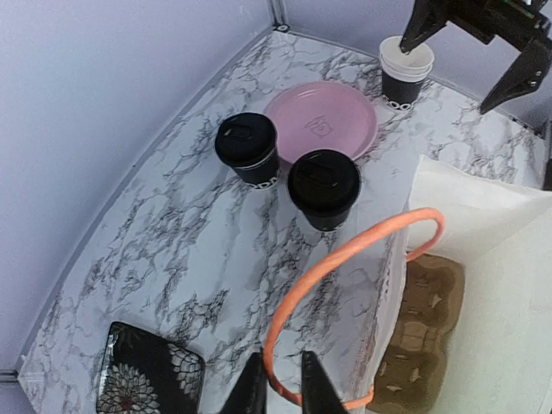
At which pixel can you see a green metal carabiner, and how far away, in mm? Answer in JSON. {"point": null, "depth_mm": null}
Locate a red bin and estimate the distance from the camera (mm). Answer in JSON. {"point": null, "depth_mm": null}
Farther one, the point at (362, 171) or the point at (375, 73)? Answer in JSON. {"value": "point at (375, 73)"}
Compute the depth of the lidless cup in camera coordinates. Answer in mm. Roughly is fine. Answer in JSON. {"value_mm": 386}
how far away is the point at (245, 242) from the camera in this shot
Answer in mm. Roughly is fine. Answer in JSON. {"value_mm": 453}
